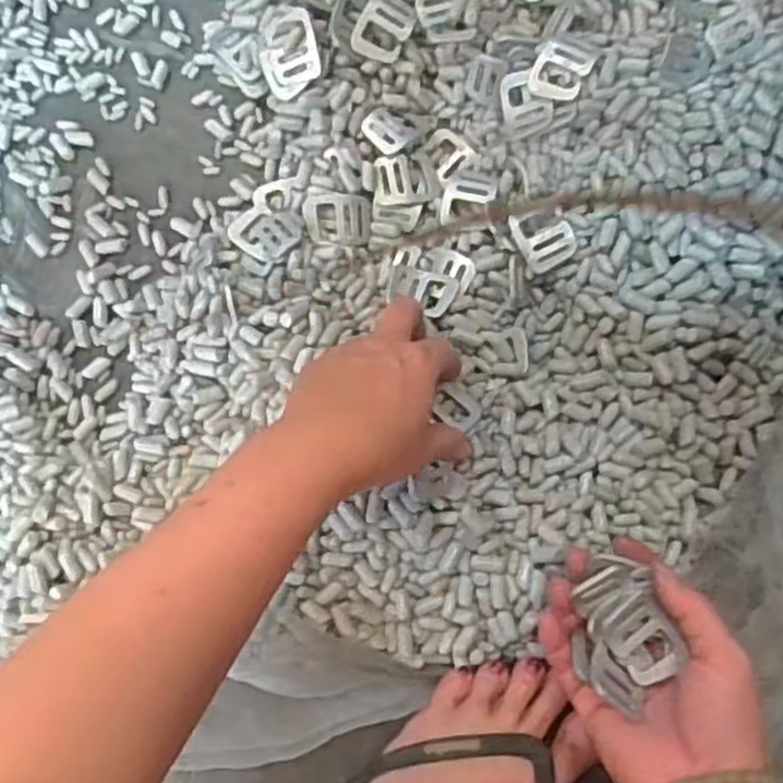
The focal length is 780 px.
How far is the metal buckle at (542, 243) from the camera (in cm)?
48.5
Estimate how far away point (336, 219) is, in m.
0.514
